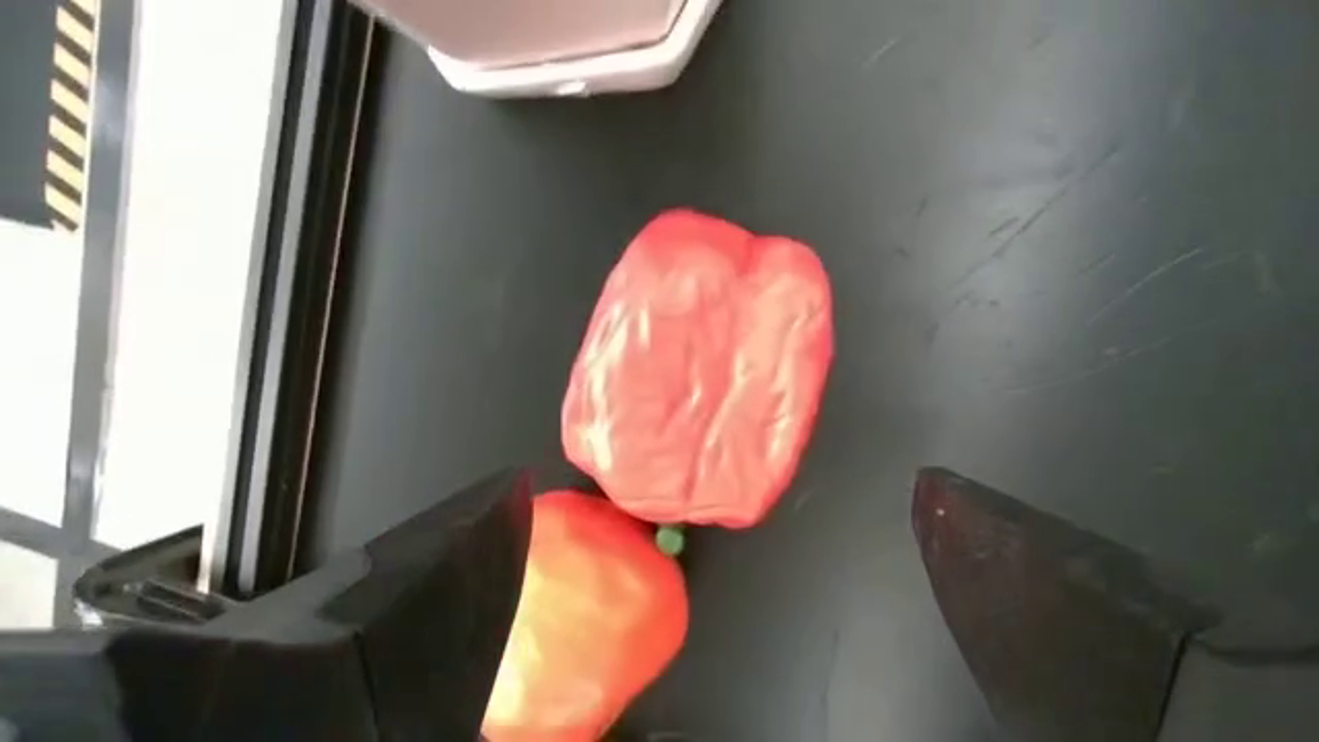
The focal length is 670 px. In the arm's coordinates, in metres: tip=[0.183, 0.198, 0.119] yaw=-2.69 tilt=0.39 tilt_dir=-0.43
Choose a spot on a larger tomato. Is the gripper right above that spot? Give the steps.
Larger tomato: pixel (701, 372)
Going straight down, the gripper lands at: (766, 443)
Gap right in the image ≈ -0.015 m
Gap up in the image ≈ 0.017 m
Image right, in the arm's axes = (cos(yaw), sin(yaw)) = (cos(-2.69), sin(-2.69)) = (-0.900, -0.436)
Image up, in the arm's axes = (-sin(yaw), cos(yaw)) = (0.436, -0.900)
Move = gap right × image right + gap up × image up = -0.015 × (-0.900, -0.436) + 0.017 × (0.436, -0.900) = (0.021, -0.009) m
New position = tip + move = (0.183, 0.198) + (0.021, -0.009) = (0.204, 0.189) m
Length of the move = √(0.021² + (-0.009)²) = 0.023 m
Lined up (within 0.02 m)? 0.023 ≥ 0.02, so no
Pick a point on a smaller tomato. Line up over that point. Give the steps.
Smaller tomato: pixel (598, 617)
Going straight down, the gripper lands at: (766, 443)
Gap right in the image ≈ -0.043 m
Gap up in the image ≈ -0.047 m
Image right, in the arm's axes = (cos(yaw), sin(yaw)) = (cos(-2.69), sin(-2.69)) = (-0.900, -0.436)
Image up, in the arm's axes = (-sin(yaw), cos(yaw)) = (0.436, -0.900)
Move = gap right × image right + gap up × image up = -0.043 × (-0.900, -0.436) + (-0.047) × (0.436, -0.900) = (0.018, 0.061) m
New position = tip + move = (0.183, 0.198) + (0.018, 0.061) = (0.201, 0.259) m
Length of the move = √(0.018² + 0.061²) = 0.064 m
Lined up before the move (within 0.02 m)? 0.064 ≥ 0.02, so no
